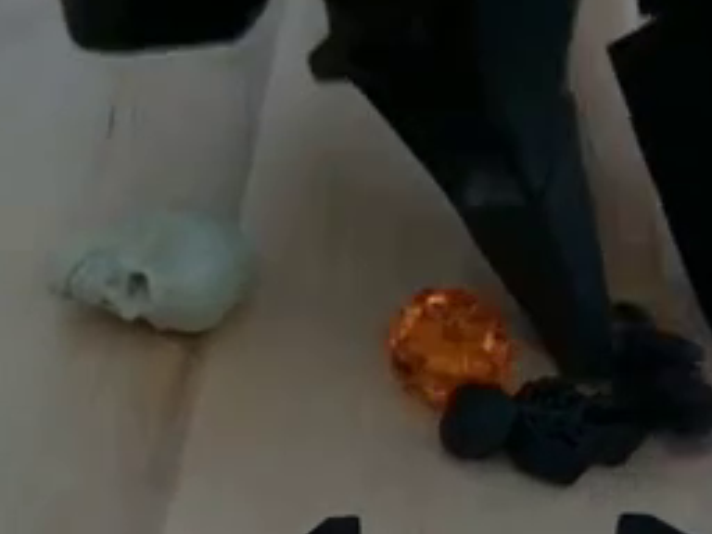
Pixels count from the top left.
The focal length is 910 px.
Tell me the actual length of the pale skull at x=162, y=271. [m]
about 0.027m

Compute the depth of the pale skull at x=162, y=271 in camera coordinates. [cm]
about 15.5cm

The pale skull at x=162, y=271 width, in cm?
about 1.9cm

